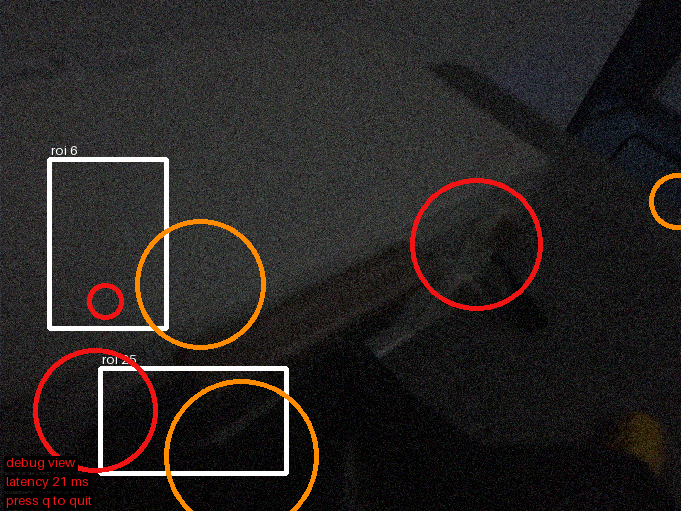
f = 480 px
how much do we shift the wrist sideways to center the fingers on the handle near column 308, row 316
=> 1.9cm to the left
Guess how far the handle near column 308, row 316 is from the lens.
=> 21.8cm
